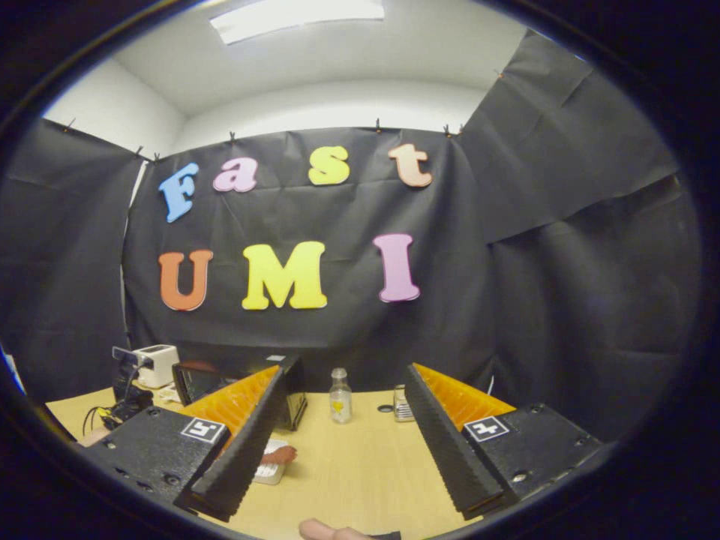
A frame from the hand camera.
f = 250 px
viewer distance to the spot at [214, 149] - 105 cm
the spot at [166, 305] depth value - 86 cm
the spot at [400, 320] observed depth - 94 cm
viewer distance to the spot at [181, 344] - 83 cm
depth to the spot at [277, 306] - 92 cm
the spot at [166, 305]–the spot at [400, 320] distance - 109 cm
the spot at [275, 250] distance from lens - 96 cm
